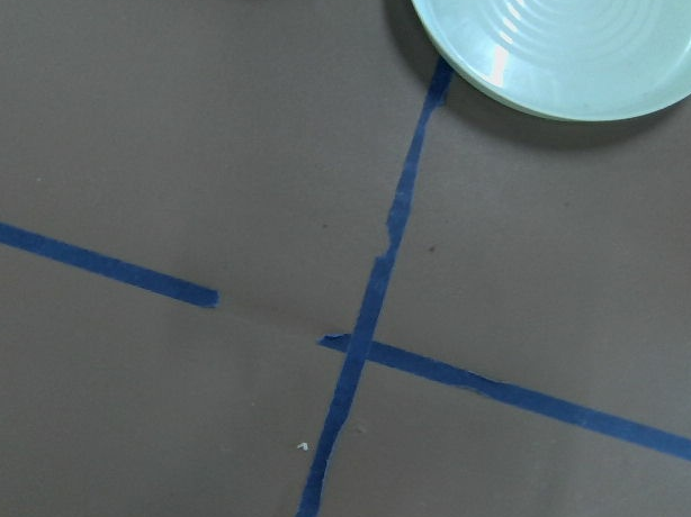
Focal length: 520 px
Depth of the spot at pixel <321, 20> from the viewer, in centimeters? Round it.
28
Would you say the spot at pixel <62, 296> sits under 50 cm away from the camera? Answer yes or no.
yes
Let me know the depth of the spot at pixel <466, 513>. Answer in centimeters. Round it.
24
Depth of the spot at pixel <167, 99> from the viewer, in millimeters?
267
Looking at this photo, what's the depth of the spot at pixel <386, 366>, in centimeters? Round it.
25
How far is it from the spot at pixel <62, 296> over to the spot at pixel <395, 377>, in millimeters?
165
